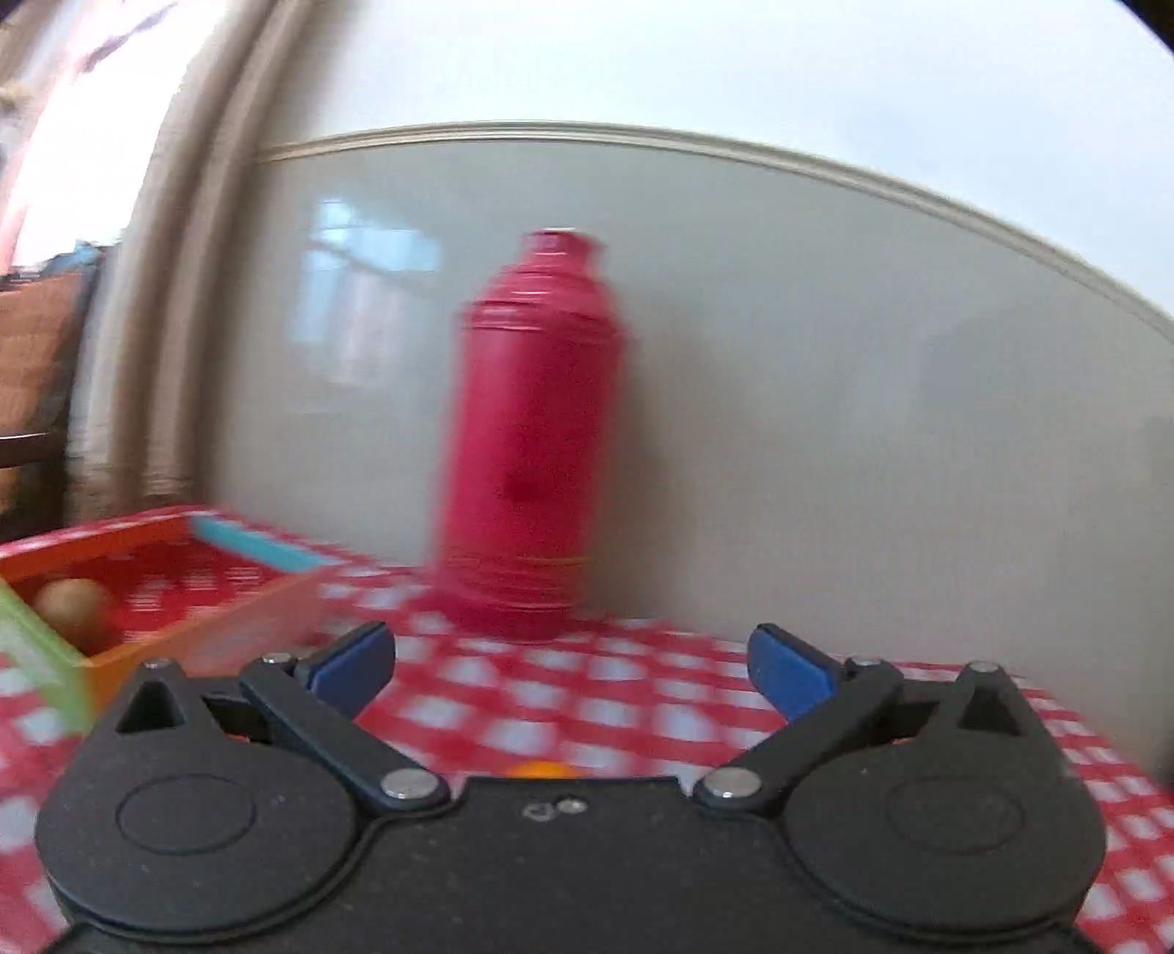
Could a parallel gripper set to 6 centimetres close around the tall red thermos at (531, 441)?
A) Yes
B) No
Answer: B
What is the distance between the tray at (221, 630) and the tall red thermos at (531, 441), measured point to point?
A) 18.5 centimetres
B) 26.4 centimetres
C) 13.0 centimetres
Answer: B
What's the depth to the tall red thermos at (531, 441)?
A) 42.2 centimetres
B) 78.5 centimetres
C) 146.0 centimetres
Answer: A
